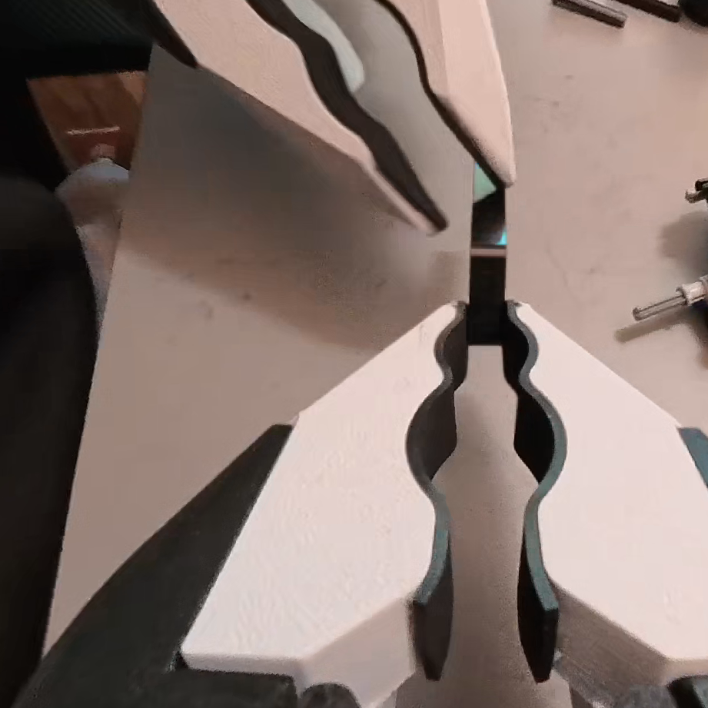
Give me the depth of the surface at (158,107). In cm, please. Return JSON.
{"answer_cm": 25.7}

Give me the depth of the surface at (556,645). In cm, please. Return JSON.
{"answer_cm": 6.9}

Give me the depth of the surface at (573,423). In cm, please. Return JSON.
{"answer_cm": 9.0}

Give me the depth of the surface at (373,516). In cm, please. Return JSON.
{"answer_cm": 8.0}

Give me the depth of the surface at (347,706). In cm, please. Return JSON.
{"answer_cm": 6.0}

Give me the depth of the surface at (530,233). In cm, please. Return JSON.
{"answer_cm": 20.3}

